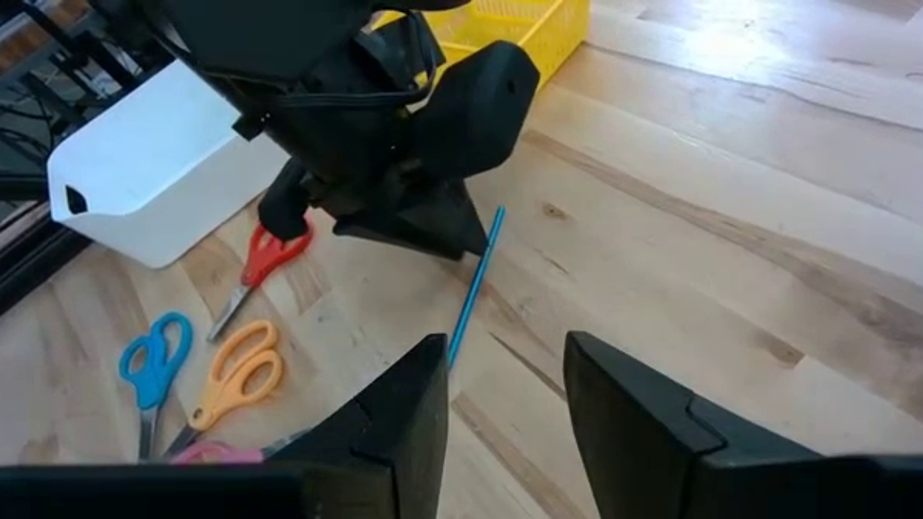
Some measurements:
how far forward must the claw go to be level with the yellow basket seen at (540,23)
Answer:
277 millimetres
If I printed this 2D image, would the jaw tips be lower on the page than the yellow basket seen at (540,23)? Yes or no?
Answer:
yes
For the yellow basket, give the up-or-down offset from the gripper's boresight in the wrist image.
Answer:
94 millimetres up
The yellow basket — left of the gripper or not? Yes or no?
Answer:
no
